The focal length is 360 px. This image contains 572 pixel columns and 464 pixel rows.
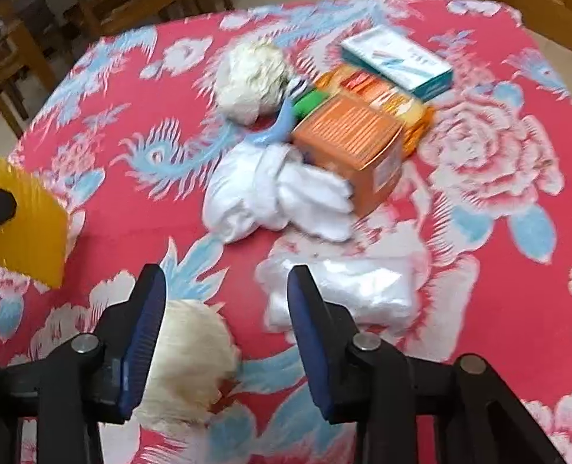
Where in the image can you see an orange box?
(351, 139)

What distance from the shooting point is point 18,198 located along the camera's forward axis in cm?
16.2

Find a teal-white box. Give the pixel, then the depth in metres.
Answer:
[395, 69], 0.245 metres

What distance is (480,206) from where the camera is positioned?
0.648 feet

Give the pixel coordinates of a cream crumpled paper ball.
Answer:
[188, 372]

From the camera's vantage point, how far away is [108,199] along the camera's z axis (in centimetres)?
25.2

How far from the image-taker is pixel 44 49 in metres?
1.05

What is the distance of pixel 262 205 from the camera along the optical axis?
7.30 inches

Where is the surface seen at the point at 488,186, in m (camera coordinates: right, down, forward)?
(0.129, -0.023, 0.203)

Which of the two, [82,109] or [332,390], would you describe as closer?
[332,390]

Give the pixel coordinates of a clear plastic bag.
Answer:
(345, 290)

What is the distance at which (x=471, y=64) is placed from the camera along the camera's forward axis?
26.5 centimetres

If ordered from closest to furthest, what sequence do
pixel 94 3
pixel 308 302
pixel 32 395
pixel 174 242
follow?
pixel 32 395, pixel 308 302, pixel 174 242, pixel 94 3

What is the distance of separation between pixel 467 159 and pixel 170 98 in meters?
0.26

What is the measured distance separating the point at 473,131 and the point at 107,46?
45.6 centimetres

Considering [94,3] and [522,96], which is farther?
[94,3]

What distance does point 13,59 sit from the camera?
0.96m

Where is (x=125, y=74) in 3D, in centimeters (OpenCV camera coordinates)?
(-17.8, -17.6, 35.0)

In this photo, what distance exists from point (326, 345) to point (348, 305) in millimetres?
78

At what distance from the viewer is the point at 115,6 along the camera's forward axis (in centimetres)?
90.1

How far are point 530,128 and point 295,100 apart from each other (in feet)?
0.59
